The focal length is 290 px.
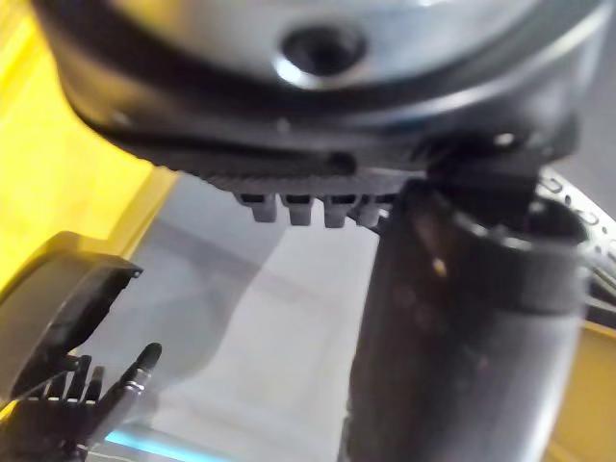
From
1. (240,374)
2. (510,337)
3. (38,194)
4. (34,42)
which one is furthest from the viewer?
(240,374)

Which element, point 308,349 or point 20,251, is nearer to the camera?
point 20,251

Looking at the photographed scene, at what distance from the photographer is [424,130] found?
51 millimetres

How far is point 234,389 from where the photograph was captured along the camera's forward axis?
0.68 meters

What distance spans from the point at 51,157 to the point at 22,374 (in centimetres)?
17.4

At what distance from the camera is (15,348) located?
0.22 m

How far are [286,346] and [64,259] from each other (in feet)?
1.82

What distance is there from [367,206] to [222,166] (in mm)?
69

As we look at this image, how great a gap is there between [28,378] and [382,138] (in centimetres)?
34.7

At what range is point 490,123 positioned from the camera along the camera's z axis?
51 mm

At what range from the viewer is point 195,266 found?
2.262 feet

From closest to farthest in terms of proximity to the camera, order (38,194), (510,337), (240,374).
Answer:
(510,337)
(38,194)
(240,374)

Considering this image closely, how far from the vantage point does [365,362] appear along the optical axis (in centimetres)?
6.3

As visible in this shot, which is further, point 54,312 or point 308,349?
point 308,349

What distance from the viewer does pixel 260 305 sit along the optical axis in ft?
2.39

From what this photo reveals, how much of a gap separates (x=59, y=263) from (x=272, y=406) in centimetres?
60.1

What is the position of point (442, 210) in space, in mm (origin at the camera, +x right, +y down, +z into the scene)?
(21, -6, 50)

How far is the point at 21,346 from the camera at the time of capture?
0.728 feet

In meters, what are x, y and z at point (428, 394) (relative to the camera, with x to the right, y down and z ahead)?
(0.019, 0.026, 0.051)

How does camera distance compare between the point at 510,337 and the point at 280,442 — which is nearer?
the point at 510,337

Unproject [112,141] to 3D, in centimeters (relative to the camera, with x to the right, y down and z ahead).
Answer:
(-4.4, -2.2, 6.1)

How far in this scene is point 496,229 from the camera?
0.149 ft
